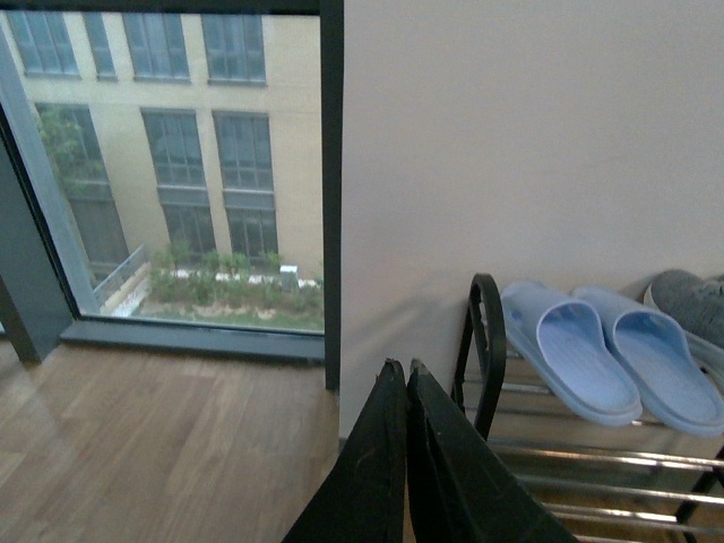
Q1. Camera-to-spot at pixel [106, 329] range?
A1. The range from the camera to the spot at pixel [106, 329] is 1.233 m.

Q2. Camera-to-spot at pixel [51, 267] range?
A2. The range from the camera to the spot at pixel [51, 267] is 1.156 m.

Q3. Camera-to-spot at pixel [79, 480] range?
A3. The range from the camera to the spot at pixel [79, 480] is 0.884 m.

Q4. Camera-to-spot at pixel [401, 312] range?
A4. The range from the camera to the spot at pixel [401, 312] is 0.676 m.

Q5. Camera-to-spot at pixel [261, 378] range?
A5. The range from the camera to the spot at pixel [261, 378] is 1.131 m.

Q6. Camera-to-spot at pixel [605, 29] range?
A6. The range from the camera to the spot at pixel [605, 29] is 0.459 m.

